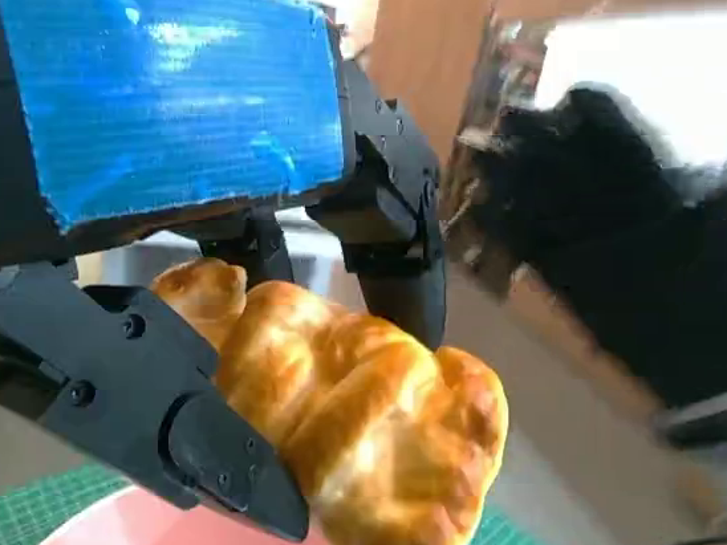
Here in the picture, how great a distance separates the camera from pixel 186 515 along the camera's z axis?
10.87 inches

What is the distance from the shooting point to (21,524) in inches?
13.07

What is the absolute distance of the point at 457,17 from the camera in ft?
10.413

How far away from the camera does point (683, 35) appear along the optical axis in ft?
6.504

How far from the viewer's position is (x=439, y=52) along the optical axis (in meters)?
3.289

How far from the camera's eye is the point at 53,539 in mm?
218

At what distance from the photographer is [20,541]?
1.054 ft
